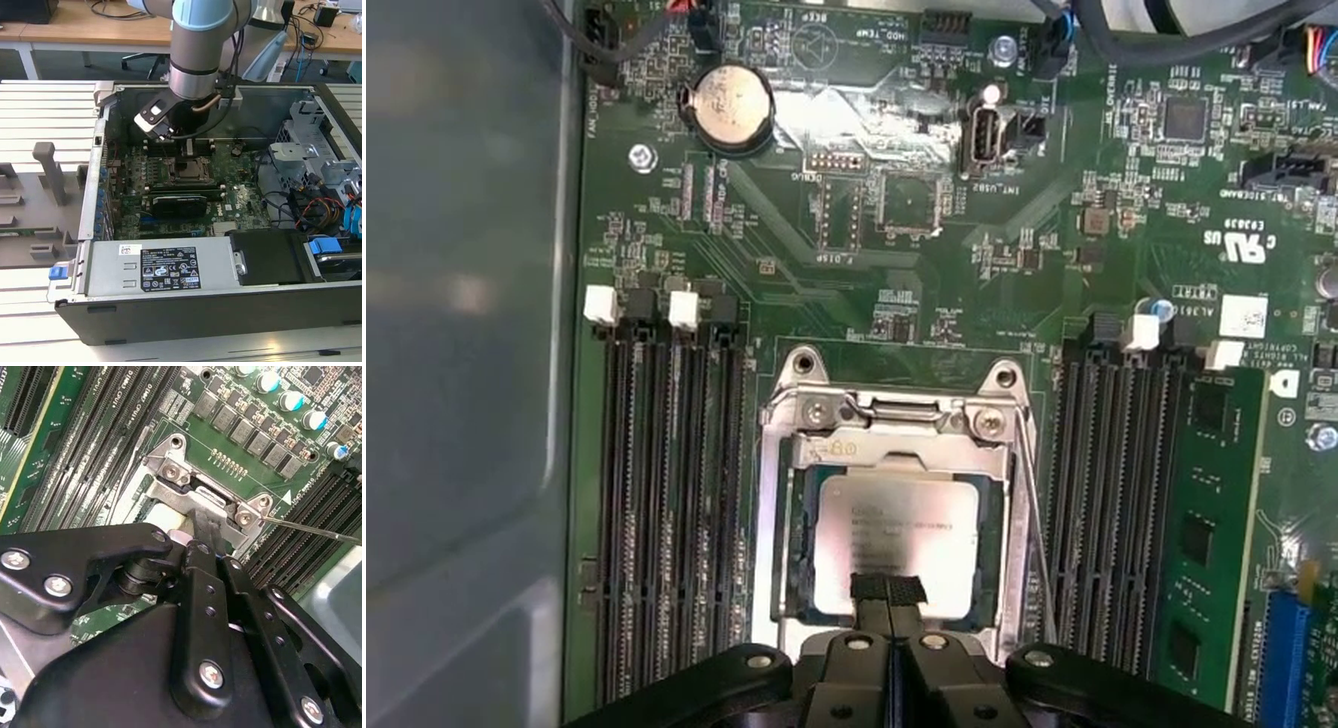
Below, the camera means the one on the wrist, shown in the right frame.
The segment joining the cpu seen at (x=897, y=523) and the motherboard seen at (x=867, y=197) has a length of 0.089 meters.
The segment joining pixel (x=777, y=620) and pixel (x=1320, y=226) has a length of 0.189 meters.
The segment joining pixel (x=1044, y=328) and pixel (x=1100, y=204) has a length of 0.038 meters.
